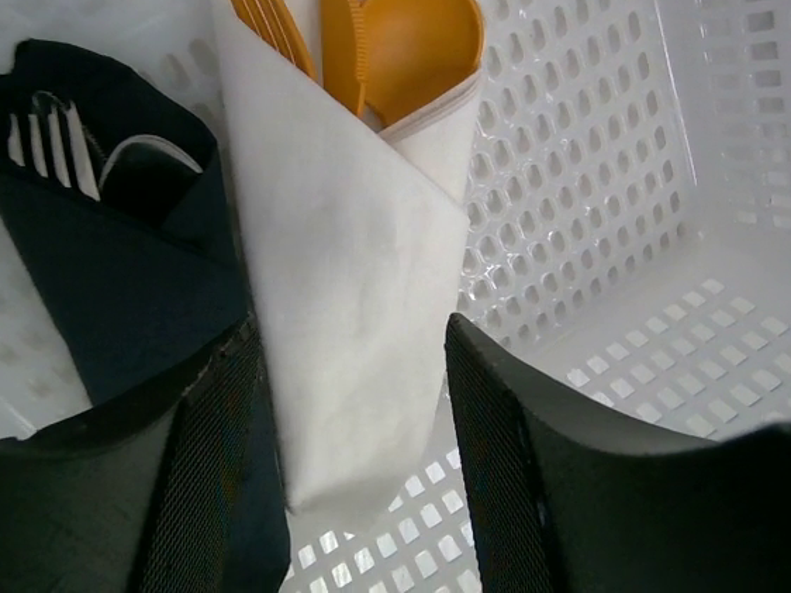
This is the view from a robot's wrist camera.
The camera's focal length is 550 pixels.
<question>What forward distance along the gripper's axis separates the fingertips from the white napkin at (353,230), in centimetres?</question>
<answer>About 3.5 centimetres along the axis.</answer>
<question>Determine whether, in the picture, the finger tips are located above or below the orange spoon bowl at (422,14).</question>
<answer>The finger tips appear below the orange spoon bowl at (422,14) in the picture.</answer>
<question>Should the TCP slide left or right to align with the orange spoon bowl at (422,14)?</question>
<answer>Right, as far as I can tell.</answer>
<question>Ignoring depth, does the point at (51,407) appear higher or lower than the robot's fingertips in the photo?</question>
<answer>In the photo, the point at (51,407) appears lower than the robot's fingertips.</answer>
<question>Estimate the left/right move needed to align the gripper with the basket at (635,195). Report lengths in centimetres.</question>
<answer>Approximately 11.9 centimetres right.</answer>
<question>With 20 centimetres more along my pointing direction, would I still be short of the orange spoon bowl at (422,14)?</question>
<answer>No</answer>
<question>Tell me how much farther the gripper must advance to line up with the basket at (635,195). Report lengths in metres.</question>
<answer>Around 0.085 metres forward.</answer>
